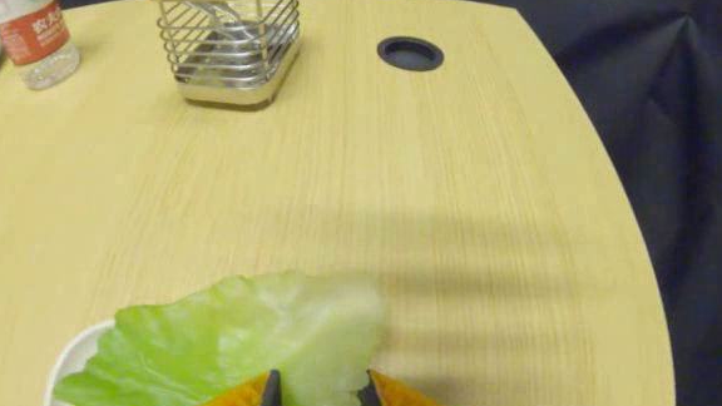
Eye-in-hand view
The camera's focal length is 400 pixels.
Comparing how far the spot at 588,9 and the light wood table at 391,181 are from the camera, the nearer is the light wood table at 391,181.
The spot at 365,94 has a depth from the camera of 271 millimetres.
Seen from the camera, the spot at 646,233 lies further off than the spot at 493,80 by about 291 millimetres.
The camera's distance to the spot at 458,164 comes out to 231 millimetres.
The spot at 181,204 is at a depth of 202 millimetres.
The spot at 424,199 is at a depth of 213 millimetres.
